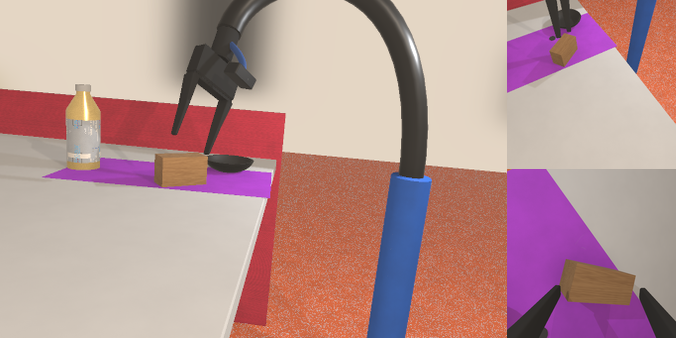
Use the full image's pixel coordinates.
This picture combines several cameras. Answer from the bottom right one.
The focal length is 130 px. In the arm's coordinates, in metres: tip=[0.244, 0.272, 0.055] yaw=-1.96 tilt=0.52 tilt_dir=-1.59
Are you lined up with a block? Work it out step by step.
Block: pixel (595, 284)
Spot straight below the gripper: (592, 286)
Offset right in the image ≈ 0.004 m
Offset up in the image ≈ 0.003 m
Image right, in the arm's axes = (cos(yaw), sin(yaw)) = (cos(-1.96), sin(-1.96)) = (-0.379, -0.925)
Image up, in the arm's axes = (-sin(yaw), cos(yaw)) = (0.925, -0.379)
Move = offset right · image right + offset up · image up = 0.004 · (-0.379, -0.925) + 0.003 · (0.925, -0.379) = (0.001, -0.005) m
New position = tip + move = (0.244, 0.272) + (0.001, -0.005) = (0.245, 0.267) m
Length of the move = √(0.001² + (-0.005)²) = 0.005 m
Lined up (within 0.02 m)? 0.005 < 0.02, so yes
